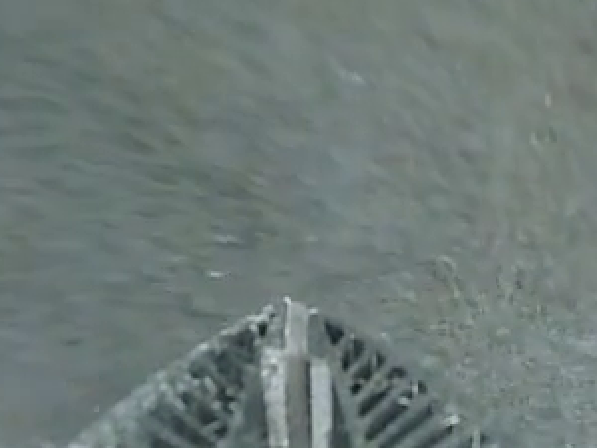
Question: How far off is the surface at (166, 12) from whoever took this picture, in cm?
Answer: 13.9cm.

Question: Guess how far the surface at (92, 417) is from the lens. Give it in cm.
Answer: 14.6cm.

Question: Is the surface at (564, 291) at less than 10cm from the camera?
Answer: No.

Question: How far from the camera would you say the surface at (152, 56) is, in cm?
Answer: 14.0cm.

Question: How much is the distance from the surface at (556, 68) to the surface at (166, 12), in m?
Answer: 0.063m.

